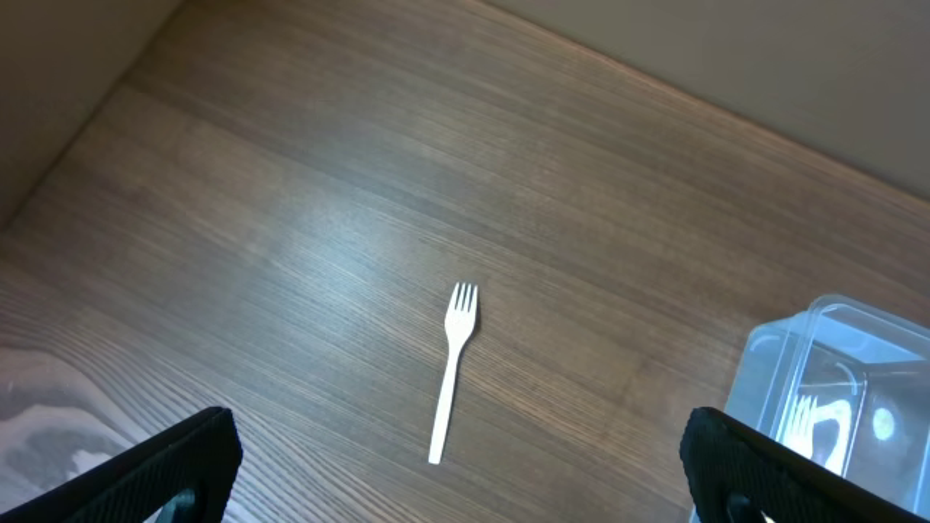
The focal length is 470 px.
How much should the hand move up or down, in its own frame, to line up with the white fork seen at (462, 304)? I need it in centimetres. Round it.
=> 16 centimetres down
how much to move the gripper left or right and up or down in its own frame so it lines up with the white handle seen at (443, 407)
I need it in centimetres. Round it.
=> 2 centimetres left, 24 centimetres down
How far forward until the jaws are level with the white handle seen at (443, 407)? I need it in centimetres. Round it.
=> 26 centimetres
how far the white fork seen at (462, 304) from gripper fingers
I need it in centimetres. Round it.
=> 36 centimetres
